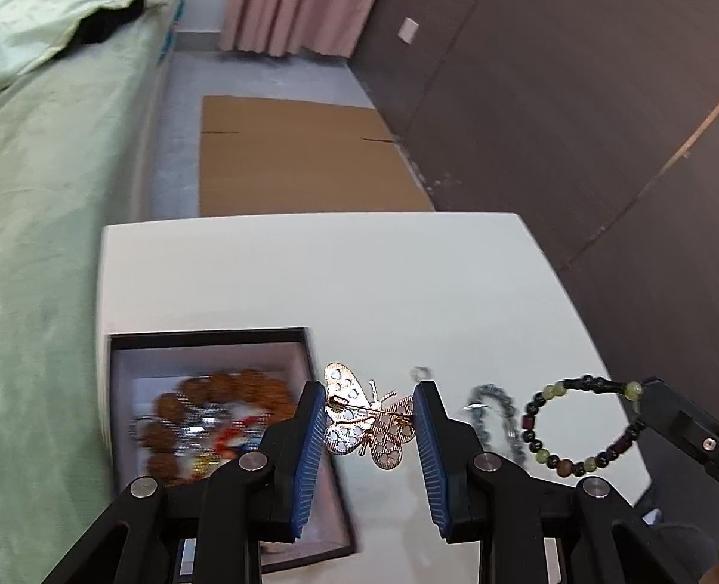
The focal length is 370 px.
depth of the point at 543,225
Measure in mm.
764 millimeters or so.
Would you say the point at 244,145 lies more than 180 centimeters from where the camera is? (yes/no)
No
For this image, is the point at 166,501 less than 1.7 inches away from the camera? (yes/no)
No
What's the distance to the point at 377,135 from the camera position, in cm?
I'd say 126.2 centimeters.
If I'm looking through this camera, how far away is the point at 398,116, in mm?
It's 1244 millimeters away.
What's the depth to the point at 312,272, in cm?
Estimated at 28.2 centimeters.
